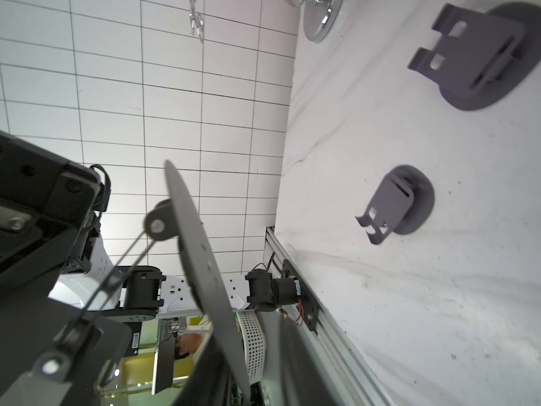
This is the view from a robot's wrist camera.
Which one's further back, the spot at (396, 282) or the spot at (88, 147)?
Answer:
The spot at (88, 147) is the more distant one.
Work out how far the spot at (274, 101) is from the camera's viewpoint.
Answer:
I'd say 0.762 m.
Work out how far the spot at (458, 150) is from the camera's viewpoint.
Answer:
Roughly 0.262 m from the viewpoint.
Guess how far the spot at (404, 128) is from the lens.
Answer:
The camera is 0.326 m from the spot at (404, 128).
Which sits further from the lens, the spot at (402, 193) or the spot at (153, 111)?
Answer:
My answer is the spot at (153, 111).
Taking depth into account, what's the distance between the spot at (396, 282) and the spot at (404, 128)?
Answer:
Approximately 0.198 m.
